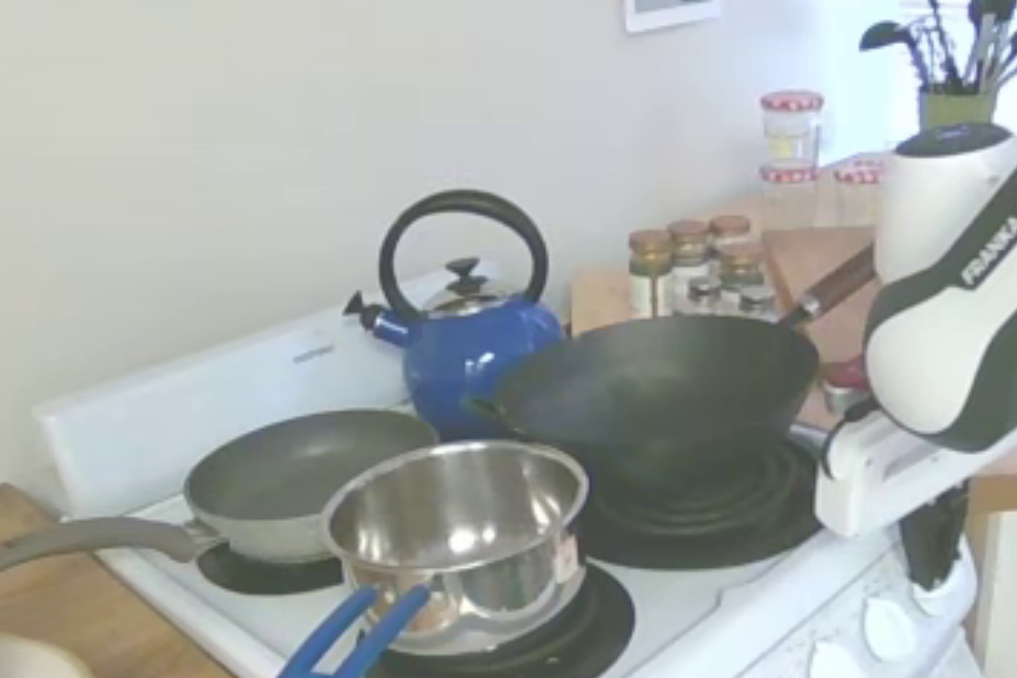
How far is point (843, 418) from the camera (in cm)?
71.3
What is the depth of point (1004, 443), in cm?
79.3
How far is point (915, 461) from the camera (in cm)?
74.7
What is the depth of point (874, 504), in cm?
73.8
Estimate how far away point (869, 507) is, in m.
0.736
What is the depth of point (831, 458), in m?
0.721
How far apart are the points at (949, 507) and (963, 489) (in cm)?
1.6
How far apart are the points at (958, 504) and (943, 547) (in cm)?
3.7
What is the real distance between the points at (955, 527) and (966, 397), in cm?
28.1
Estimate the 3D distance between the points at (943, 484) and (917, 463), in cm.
3.8
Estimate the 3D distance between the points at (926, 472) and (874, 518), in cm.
4.9
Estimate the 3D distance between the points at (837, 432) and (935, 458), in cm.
8.7
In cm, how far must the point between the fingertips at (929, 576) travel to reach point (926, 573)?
1.8
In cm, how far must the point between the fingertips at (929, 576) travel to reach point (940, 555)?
3.1
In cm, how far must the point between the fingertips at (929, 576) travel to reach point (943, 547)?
3.5
